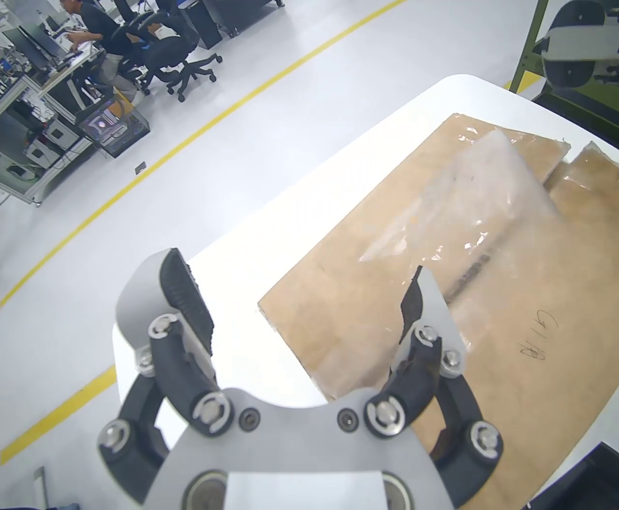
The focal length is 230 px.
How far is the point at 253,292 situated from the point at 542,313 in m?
0.382

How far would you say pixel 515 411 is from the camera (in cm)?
14.1

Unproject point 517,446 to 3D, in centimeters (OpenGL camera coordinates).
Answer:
(14.1, -12.4, -13.3)

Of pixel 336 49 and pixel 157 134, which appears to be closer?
pixel 336 49

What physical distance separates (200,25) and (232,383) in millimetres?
3773

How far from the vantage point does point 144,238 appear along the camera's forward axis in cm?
156.9

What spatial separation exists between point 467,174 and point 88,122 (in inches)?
117.10

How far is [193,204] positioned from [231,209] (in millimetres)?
336

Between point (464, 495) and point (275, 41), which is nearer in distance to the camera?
point (464, 495)

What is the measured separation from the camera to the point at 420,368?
71 millimetres

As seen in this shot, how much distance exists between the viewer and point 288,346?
0.208 m

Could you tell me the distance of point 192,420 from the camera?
0.057m

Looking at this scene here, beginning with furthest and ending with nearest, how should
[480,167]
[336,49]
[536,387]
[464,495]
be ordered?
1. [336,49]
2. [480,167]
3. [536,387]
4. [464,495]

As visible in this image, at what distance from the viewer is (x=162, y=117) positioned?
7.372ft

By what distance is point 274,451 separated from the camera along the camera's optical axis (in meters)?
0.053

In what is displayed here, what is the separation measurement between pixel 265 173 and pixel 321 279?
54.19 inches

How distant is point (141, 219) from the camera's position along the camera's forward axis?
5.474ft

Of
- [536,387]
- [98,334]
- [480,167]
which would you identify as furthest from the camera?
[98,334]

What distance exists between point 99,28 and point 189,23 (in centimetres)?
94.7

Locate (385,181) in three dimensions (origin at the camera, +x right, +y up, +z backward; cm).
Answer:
(9.0, 8.1, -24.7)

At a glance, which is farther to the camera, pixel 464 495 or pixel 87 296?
pixel 87 296

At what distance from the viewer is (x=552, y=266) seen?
0.166m

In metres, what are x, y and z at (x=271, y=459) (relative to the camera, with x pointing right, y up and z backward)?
(-0.007, -0.047, -0.051)
